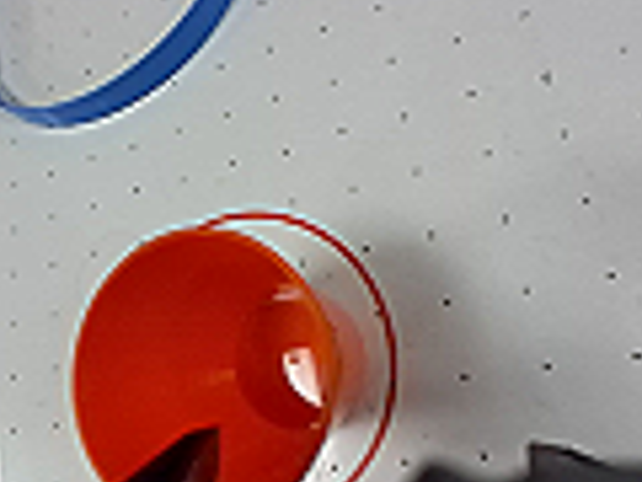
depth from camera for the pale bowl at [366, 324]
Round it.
Around 7 in.
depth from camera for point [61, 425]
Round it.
Around 9 in.
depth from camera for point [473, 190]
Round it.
Around 7 in.
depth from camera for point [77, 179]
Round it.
Around 10 in.
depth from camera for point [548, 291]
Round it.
Around 7 in.
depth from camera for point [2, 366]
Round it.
Around 9 in.
